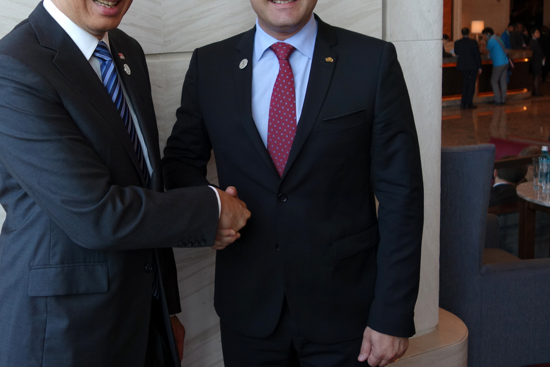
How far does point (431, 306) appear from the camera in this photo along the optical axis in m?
3.05

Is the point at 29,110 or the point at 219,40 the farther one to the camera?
the point at 219,40

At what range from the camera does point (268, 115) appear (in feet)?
6.25

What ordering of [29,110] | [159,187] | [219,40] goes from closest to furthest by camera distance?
[29,110], [159,187], [219,40]

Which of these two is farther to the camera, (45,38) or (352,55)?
(352,55)

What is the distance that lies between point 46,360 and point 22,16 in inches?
41.7

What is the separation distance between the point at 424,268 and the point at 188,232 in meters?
1.64

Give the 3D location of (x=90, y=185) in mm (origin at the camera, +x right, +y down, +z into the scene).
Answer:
(-409, 5, 1437)

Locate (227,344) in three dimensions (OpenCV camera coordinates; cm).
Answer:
(-15, 50, 206)

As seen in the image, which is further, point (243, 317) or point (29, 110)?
point (243, 317)

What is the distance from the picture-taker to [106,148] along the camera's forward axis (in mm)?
1554

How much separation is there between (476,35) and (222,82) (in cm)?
1860

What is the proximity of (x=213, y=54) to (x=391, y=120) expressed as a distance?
0.59 meters

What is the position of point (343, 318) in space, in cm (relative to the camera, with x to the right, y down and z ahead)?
(20, 39, 192)

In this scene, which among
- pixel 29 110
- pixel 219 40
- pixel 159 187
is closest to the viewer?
pixel 29 110

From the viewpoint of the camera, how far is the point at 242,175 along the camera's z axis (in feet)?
6.29

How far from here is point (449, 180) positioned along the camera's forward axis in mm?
3207

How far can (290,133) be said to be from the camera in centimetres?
188

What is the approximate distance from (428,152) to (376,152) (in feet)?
3.46

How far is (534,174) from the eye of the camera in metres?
4.66

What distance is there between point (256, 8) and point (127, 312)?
91 cm

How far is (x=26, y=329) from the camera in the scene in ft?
5.09

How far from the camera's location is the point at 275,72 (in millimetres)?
1941
